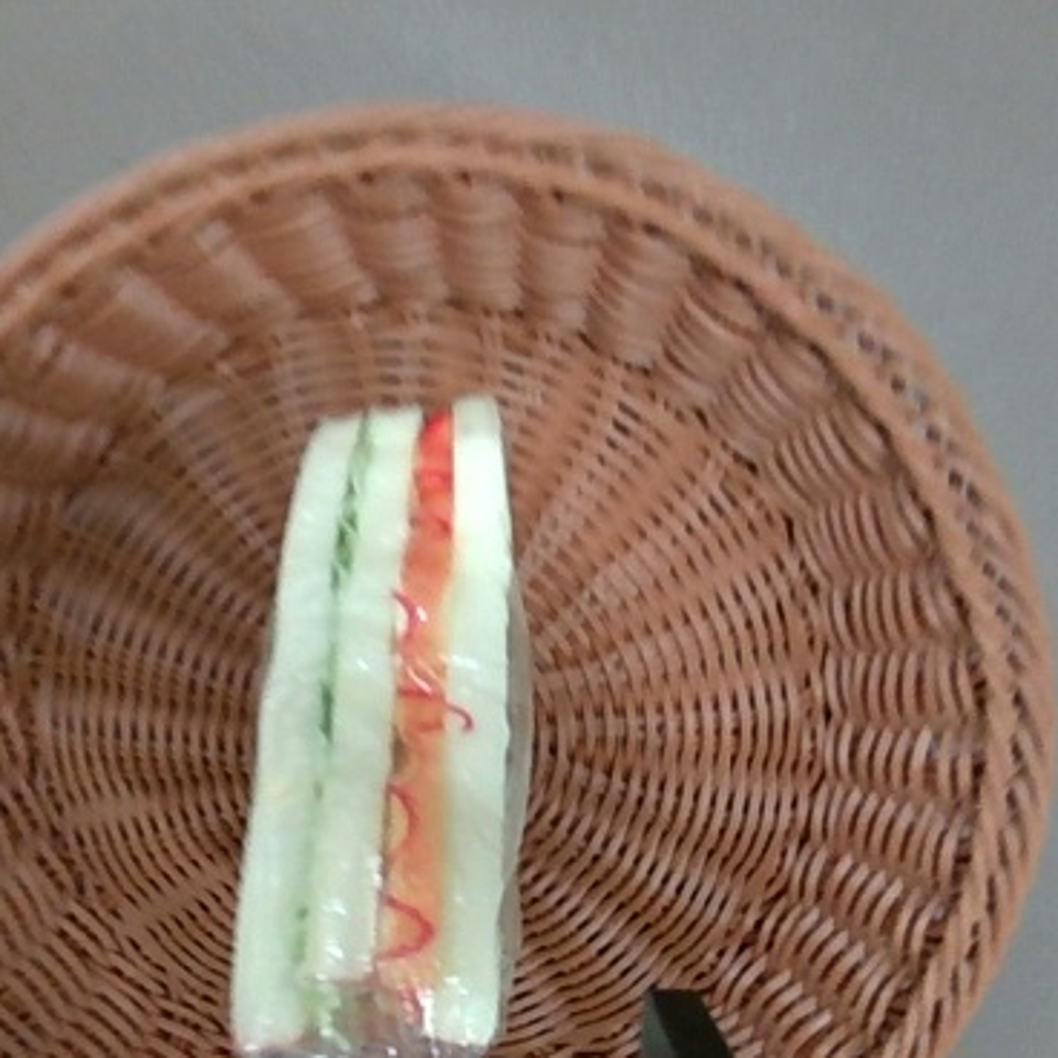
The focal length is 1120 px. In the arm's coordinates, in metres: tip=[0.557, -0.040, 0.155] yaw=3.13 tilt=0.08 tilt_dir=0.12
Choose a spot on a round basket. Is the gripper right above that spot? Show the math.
Round basket: pixel (826, 665)
Going straight down, the gripper lands at: (349, 914)
Gap right in the picture ~ 0.113 m
Gap up in the picture ~ 0.023 m
Picture right, in the arm's axes = (cos(yaw), sin(yaw)) = (cos(3.13), sin(3.13)) = (-1.000, 0.012)
Picture up, in the arm's axes = (-sin(yaw), cos(yaw)) = (-0.012, -1.000)
Move = gap right * picture right + gap up * picture up = 0.113 * (-1.000, 0.012) + 0.023 * (-0.012, -1.000) = (-0.113, -0.022) m
Target = tip + move = (0.557, -0.040) + (-0.113, -0.022) = (0.444, -0.062) m
Distance to move = sqrt((-0.113)**2 + (-0.022)**2) = 0.115 m
Lined up (within 0.02 m)? 0.115 >= 0.02, so no
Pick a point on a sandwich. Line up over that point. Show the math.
Sandwich: pixel (378, 740)
Going straight down, the gripper lands at: (349, 914)
Gap right in the picture ~ 0.004 m
Gap up in the picture ~ 0.025 m
Picture right, in the arm's axes = (cos(yaw), sin(yaw)) = (cos(3.13), sin(3.13)) = (-1.000, 0.012)
Picture up, in the arm's axes = (-sin(yaw), cos(yaw)) = (-0.012, -1.000)
Move = gap right * picture right + gap up * picture up = 0.004 * (-1.000, 0.012) + 0.025 * (-0.012, -1.000) = (-0.004, -0.025) m
Target = tip + move = (0.557, -0.040) + (-0.004, -0.025) = (0.553, -0.065) m
Distance to move = sqrt((-0.004)**2 + (-0.025)**2) = 0.025 m
Lined up before the move (within 0.02 m)? 0.025 >= 0.02, so no
